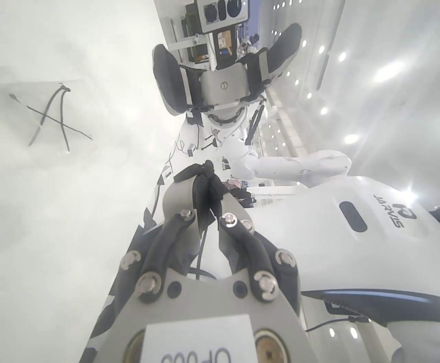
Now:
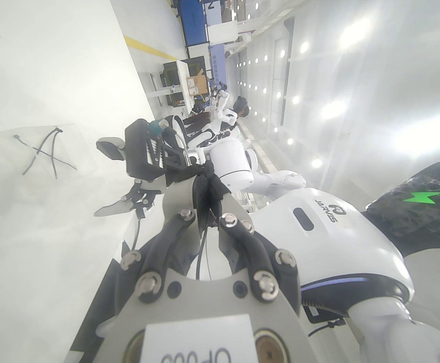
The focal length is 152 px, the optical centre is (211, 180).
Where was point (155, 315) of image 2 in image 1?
on the gripper
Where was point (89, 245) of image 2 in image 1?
[111, 222]
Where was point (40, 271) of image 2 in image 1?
[62, 251]
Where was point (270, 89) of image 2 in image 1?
[311, 41]
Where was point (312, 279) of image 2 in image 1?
[351, 286]
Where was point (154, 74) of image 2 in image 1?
[175, 20]
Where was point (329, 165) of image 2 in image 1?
[365, 141]
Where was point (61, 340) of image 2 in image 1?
[90, 310]
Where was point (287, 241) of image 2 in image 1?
[327, 240]
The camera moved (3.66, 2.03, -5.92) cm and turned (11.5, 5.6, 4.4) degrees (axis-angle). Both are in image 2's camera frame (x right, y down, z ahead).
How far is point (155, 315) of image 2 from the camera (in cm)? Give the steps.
In image 1: it moves with the camera, so can't triangulate
Depth ≈ 5.4 cm
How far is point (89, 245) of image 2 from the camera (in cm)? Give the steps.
In image 1: (111, 222)
Lens distortion: small
Corrected for the turn = (111, 222) rotated by (-11.5, -5.6, -4.4) degrees = (83, 272)
Disparity in y = 272 − 245 = 27 px
Pixels from centre = 272 − 180 = 92 px
Depth = (focal length × move down − pixels from centre × move ahead) / disparity = (152 × 2.03 − 92 × (-5.92)) / 27 = (308.56 − (-544.64)) / 27 = 853.2 / 27 = 31.6 cm
